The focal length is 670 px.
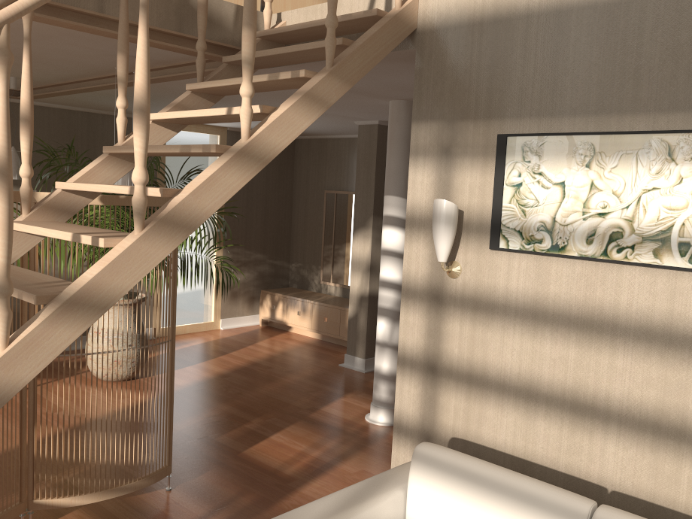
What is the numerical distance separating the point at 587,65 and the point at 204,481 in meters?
3.01

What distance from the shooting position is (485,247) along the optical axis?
9.45 ft

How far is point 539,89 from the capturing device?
268 cm

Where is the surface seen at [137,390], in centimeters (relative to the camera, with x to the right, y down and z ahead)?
(-172, 108, 556)

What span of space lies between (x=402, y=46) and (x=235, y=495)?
8.40ft

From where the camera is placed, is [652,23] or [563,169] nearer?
[652,23]

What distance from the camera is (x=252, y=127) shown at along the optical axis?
25.1 feet

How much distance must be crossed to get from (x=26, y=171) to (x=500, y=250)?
6.62 ft

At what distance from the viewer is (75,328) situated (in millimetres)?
2066

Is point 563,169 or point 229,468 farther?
point 229,468

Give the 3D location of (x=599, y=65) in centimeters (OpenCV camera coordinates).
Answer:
(96, -74, 250)

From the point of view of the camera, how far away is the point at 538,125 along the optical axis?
269cm

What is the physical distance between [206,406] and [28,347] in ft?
11.1

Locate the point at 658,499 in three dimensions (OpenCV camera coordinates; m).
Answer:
(1.14, 0.88, 2.42)

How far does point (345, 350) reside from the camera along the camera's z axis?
7.28 m

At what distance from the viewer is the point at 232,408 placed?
5.22 m

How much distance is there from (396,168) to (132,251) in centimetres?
294

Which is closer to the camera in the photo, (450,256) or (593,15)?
(593,15)

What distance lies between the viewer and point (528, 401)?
2.77 meters

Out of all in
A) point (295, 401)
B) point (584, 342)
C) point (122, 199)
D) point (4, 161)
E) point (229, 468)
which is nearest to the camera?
point (4, 161)

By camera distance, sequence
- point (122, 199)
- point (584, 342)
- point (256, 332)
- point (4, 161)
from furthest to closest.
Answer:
point (256, 332)
point (122, 199)
point (584, 342)
point (4, 161)

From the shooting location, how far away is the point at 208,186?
92.9 inches

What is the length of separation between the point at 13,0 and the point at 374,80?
1994 mm
